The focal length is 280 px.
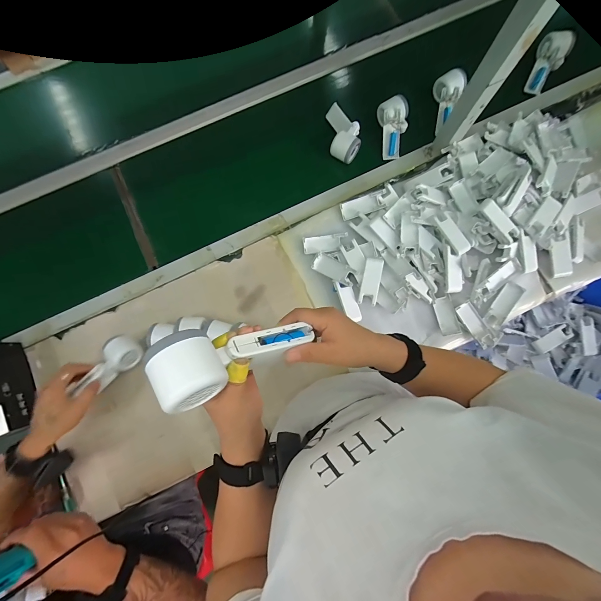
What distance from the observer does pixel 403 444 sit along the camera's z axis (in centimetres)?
24.8

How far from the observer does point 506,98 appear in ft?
2.187

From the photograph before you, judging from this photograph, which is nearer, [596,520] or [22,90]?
[596,520]

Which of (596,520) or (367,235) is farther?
(367,235)

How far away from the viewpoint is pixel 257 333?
0.968 feet

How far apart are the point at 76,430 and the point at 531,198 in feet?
3.503

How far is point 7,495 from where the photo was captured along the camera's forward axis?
483mm

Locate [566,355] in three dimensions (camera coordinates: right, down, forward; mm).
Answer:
(693, 144, 739)

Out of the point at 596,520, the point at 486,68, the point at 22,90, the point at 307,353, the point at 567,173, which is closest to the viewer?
the point at 596,520

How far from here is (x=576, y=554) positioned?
6.12 inches

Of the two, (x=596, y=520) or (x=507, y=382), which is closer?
(x=596, y=520)

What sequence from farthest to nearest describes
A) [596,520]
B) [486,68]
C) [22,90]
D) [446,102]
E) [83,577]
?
[22,90]
[446,102]
[486,68]
[83,577]
[596,520]

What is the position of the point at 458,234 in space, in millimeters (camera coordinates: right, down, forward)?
(328, -137, 586)

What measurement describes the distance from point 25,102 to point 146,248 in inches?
21.55

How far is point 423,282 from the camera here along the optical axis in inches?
24.11

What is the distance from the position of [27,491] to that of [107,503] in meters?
0.141

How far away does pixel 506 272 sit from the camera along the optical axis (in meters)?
0.612

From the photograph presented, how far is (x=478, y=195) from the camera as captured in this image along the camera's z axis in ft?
2.089

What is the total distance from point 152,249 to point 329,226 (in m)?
0.420

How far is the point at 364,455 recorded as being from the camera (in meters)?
0.252

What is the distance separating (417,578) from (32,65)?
1202 millimetres

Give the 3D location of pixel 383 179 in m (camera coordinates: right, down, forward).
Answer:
(0.195, -0.283, 0.663)

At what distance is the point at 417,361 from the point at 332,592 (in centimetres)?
23.6
